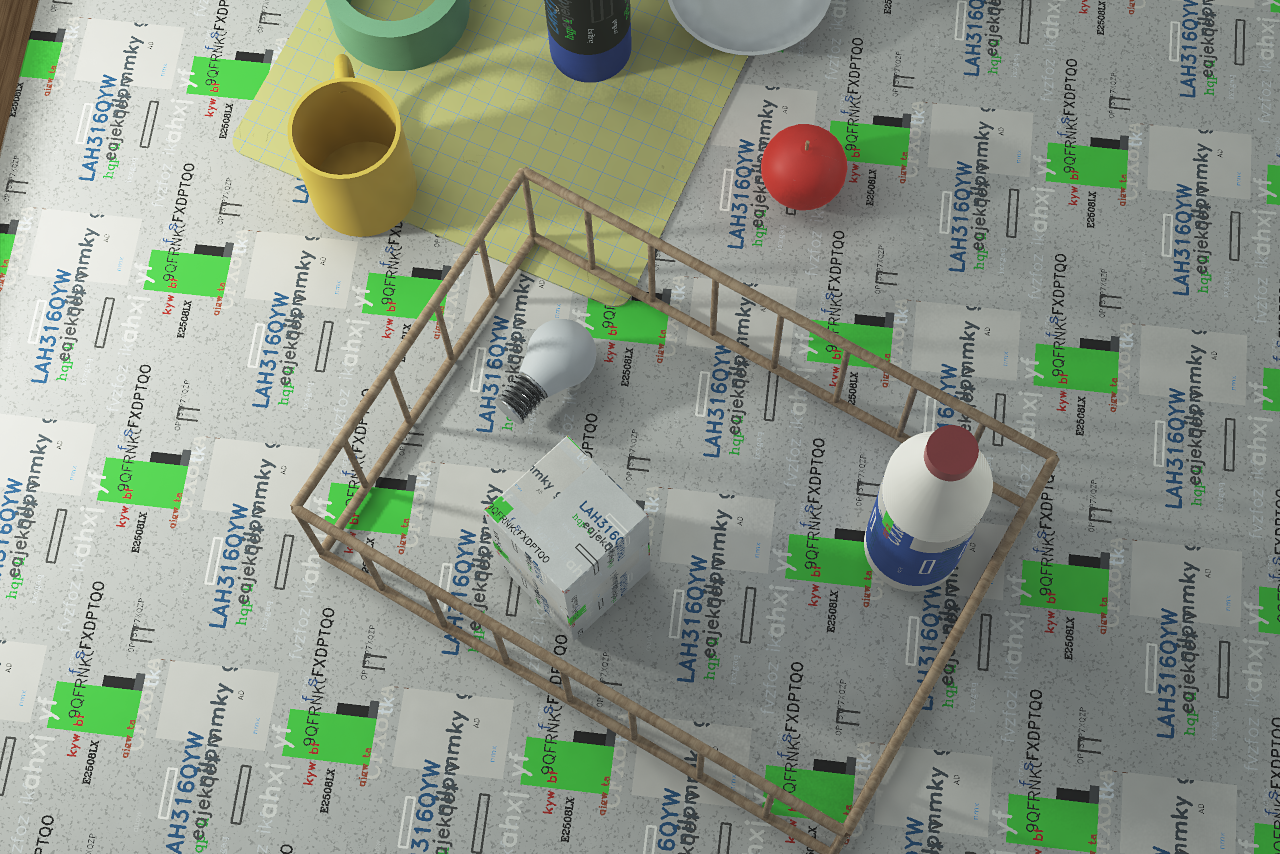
Of the box at column 570, row 537 and the mug at column 350, row 143, which has the smaller depth?
The box is nearer.
Estimate the distance between the camera and the bottle at column 927, row 508.
That's 3.9 feet.
Can you measure the mug at column 350, row 143 to the bottle at column 927, row 508?
~1.7 feet
Are the camera and the surface at column 689, row 332 separated by more than 10 feet?
No
How far away from the viewer does the bulb at column 548, row 367 sit?
Estimated at 4.4 feet.
Please report the distance between the lens and the surface at column 126, row 651.
Somewhere near 4.3 feet.
If I'm looking through this camera, how far away is the surface at column 527, row 3?
Roughly 4.8 feet.
The surface at column 883, row 851 — depth?
It's 4.1 feet away.
